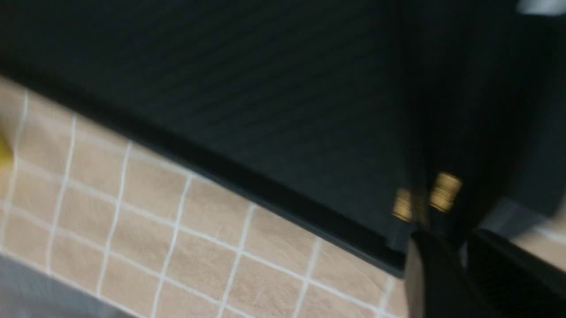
The scene depth at the point at (x=280, y=122) is 252 millimetres.
In the comparison between the point at (x=304, y=89) and the point at (x=547, y=131), the closer to the camera is the point at (x=547, y=131).
Looking through the camera, the point at (x=311, y=38) is about 242 millimetres away.
The point at (x=300, y=33) and the point at (x=263, y=287) are 168 millimetres apart.
The point at (x=304, y=89) lies at a distance from the point at (x=311, y=38) of about 31 millimetres.
By my estimate, the point at (x=300, y=33) is 243 millimetres from the camera.
The z-distance from the camera to the point at (x=435, y=140) is 227 millimetres.
